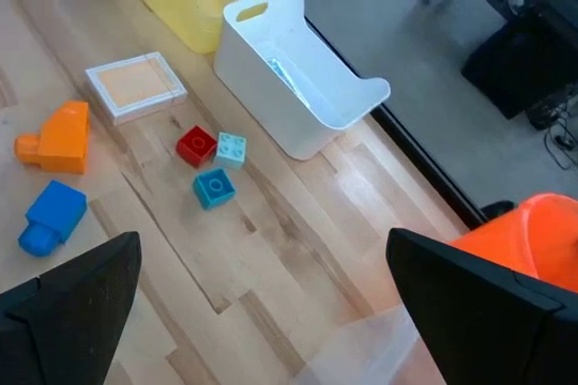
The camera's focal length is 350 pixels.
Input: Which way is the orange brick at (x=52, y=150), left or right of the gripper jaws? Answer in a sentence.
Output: Horizontally, the orange brick at (x=52, y=150) is offset from the gripper to the left.
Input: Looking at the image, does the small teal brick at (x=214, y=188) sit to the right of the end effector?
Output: nope
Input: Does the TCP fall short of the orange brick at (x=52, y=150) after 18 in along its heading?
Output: nope
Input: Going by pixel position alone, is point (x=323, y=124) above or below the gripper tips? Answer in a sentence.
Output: Point (x=323, y=124) appears above the gripper tips in the photo.
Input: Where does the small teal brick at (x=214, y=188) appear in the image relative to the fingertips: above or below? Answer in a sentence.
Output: In the image, the small teal brick at (x=214, y=188) is above the fingertips.
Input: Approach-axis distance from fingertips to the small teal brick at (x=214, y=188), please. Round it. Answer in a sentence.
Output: The forward offset of the small teal brick at (x=214, y=188) from the gripper's fingertips along the approach axis is 0.25 m.
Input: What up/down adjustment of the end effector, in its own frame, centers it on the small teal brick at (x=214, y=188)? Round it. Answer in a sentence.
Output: The gripper's vertical error to the small teal brick at (x=214, y=188), expressed in its own frame, is 0.07 m down.
